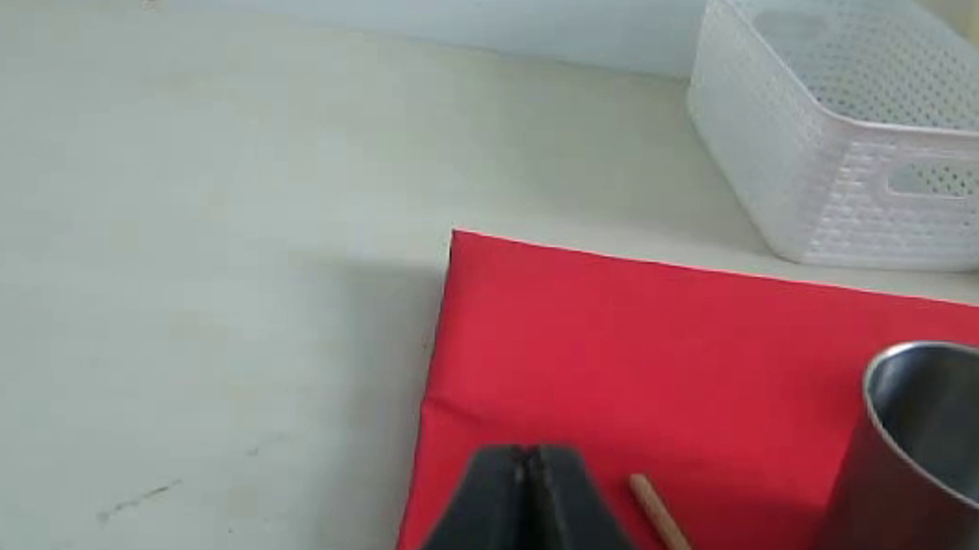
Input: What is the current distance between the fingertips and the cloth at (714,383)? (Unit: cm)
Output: 28.2 centimetres in a straight line.
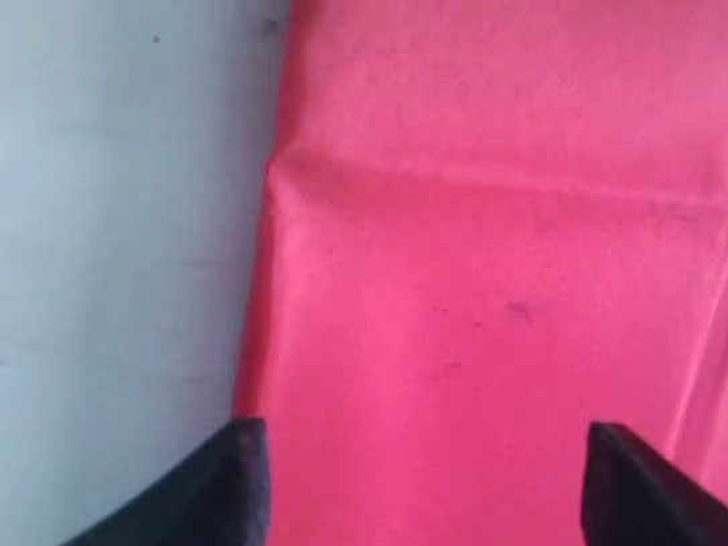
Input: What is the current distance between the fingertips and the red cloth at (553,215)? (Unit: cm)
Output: 11.3 centimetres in a straight line.
